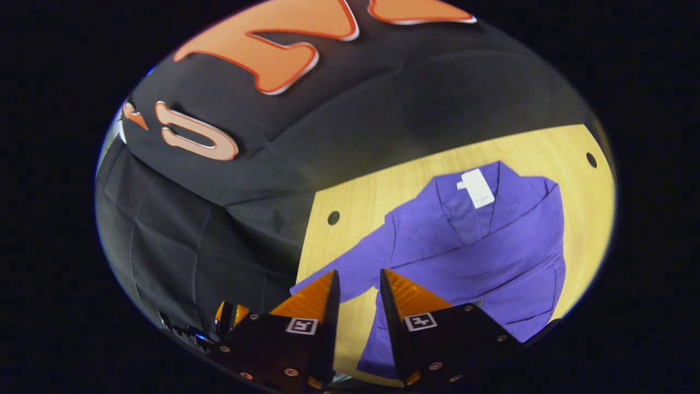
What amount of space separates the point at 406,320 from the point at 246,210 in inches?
33.15

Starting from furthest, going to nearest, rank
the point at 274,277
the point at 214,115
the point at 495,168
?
the point at 274,277 → the point at 495,168 → the point at 214,115

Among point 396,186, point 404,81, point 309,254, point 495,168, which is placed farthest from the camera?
point 309,254

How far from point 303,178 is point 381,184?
9.55 inches

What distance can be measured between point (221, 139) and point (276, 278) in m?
0.999

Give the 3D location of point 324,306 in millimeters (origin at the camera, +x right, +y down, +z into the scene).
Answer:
(-16, 72, 89)

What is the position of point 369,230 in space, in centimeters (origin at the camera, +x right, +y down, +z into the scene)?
(5.0, 8.8, 46.5)

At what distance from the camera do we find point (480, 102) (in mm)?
202

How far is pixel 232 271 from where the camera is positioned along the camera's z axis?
31.24 inches

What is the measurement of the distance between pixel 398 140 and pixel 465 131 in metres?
0.158

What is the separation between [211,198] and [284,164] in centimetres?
48.1

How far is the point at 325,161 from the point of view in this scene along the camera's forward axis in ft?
1.450

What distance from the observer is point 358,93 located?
224 millimetres

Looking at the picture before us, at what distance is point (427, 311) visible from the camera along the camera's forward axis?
7.2 centimetres

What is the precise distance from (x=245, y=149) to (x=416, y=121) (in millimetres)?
392

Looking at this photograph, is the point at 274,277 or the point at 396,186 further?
the point at 274,277

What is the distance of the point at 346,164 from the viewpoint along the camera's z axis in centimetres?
47.0

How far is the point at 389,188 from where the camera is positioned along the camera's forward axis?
1.613 feet

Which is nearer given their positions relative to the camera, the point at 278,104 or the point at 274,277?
the point at 278,104

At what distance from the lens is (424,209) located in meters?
0.376

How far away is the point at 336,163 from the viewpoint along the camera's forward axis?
0.457 meters

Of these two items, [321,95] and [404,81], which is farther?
[321,95]

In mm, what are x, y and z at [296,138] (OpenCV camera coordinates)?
(-114, -152, 336)
